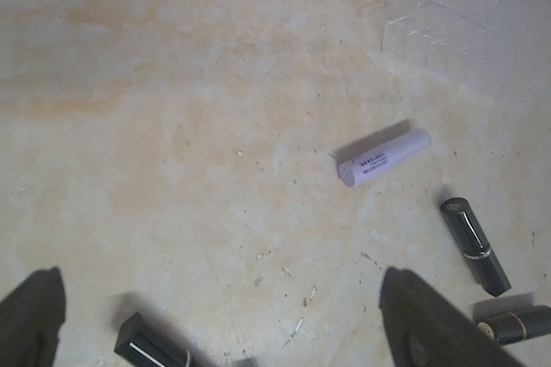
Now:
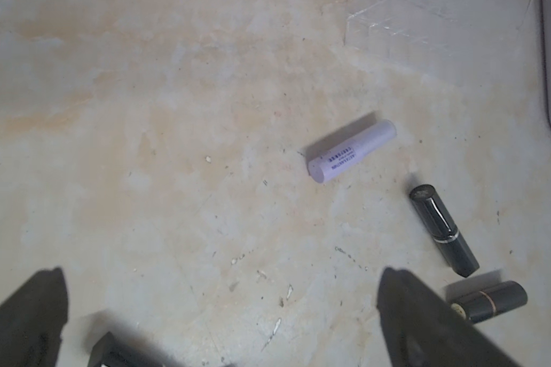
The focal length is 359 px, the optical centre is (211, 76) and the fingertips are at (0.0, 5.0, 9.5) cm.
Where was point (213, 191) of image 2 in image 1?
[243, 185]
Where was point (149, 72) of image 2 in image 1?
[187, 64]
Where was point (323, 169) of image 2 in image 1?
[354, 173]
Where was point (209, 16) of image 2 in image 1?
[247, 13]
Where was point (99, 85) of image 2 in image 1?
[139, 74]
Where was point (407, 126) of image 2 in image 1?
[442, 136]
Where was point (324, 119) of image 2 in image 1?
[357, 123]
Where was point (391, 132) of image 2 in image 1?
[425, 141]
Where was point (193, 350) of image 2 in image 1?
[215, 340]
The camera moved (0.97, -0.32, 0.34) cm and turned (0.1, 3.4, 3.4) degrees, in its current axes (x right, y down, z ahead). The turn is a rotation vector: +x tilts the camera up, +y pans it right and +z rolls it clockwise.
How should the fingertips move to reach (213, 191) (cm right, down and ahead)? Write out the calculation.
Match in image 1: (243, 185)
Lens distortion: small
Without the rotation = (243, 185) rotated by (-0.1, -3.4, -3.4) degrees = (228, 184)
Shift in x = 228 − 213 = 15 px
Pixels from centre = 228 − 211 = 17 px
Depth = (focal length × move right − pixels from centre × move ahead) ÷ shift = (359 × 0.97 − 17 × 0.34) ÷ 15 = (348.23 − 5.78) ÷ 15 = 342.45 ÷ 15 = 22.8 cm
Right of the camera ≈ 0.1 cm
Down from the camera ≈ 6.8 cm
From the fingertips = (right, down, depth) − fingertips = (0.1, 6.8, 22.8) − (0.0, 5.0, 9.5) = (0.1, 1.8, 13.3) cm
If I closed now, would that point be between the fingertips? no
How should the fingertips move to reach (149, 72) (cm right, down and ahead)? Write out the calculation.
Match in image 1: (187, 64)
Lens distortion: small
Without the rotation = (187, 64) rotated by (-0.1, -3.4, -3.4) degrees = (165, 67)
Shift in x = 165 − 149 = 16 px
Pixels from centre = 165 − 211 = -46 px
Depth = (focal length × move right − pixels from centre × move ahead) ÷ shift = (359 × 0.97 − (-46) × 0.34) ÷ 16 = (348.23 − (-15.64)) ÷ 16 = 363.87 ÷ 16 = 22.7 cm
Right of the camera = (x − centre x) × depth ÷ focal length = (149 − 211) × 22.7 ÷ 359 = -3.9 cm
Down from the camera = (y − centre y) × depth ÷ focal length = (72 − 76) × 22.7 ÷ 359 = -0.3 cm
From the fingertips = (right, down, depth) − fingertips = (-3.9, -0.3, 22.7) − (0.0, 5.0, 9.5) = (-3.9, -5.3, 13.2) cm
If I closed now, would that point be between the fingertips? no
